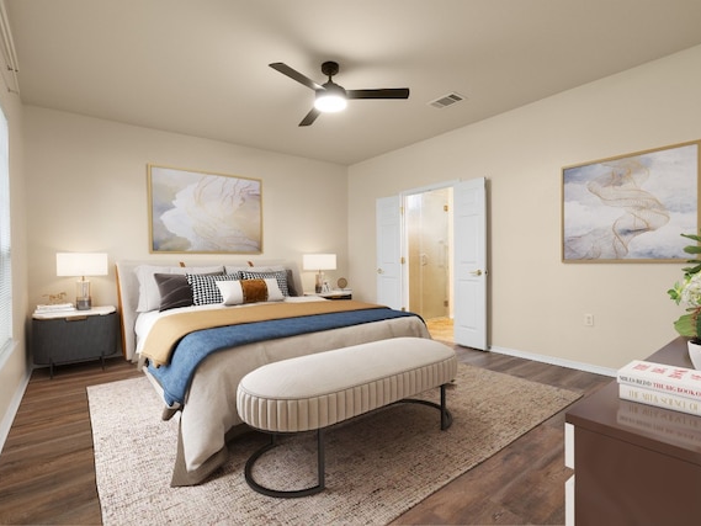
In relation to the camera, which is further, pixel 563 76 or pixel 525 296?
pixel 525 296

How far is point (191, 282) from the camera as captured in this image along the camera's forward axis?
12.4 feet

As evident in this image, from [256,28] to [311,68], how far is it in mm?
623

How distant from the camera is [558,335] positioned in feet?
12.3

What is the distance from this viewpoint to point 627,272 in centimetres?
329

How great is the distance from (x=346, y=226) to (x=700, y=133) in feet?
14.2

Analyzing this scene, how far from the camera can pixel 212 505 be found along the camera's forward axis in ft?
5.43

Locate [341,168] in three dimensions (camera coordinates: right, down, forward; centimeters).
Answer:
(-14, -157, 618)

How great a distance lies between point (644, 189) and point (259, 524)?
3.70 meters

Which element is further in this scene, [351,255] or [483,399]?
[351,255]

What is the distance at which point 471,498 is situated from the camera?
171cm

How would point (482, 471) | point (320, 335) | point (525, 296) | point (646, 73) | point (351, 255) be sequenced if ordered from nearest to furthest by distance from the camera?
point (482, 471) → point (320, 335) → point (646, 73) → point (525, 296) → point (351, 255)

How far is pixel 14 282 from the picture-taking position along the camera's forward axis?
2921mm

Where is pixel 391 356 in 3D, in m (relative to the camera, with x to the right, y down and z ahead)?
(0.23, 0.54, 2.16)

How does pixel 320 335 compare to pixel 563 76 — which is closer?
pixel 320 335

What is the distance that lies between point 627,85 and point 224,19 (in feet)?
10.8

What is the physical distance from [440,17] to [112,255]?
12.9ft

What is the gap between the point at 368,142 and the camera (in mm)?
5031

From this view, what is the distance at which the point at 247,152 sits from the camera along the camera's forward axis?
508 cm

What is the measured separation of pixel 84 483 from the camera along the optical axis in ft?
5.97

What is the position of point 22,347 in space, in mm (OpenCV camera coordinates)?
(-2928, 759, 3304)

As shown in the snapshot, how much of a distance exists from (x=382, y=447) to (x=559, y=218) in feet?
9.38

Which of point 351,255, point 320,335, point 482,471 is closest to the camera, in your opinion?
point 482,471
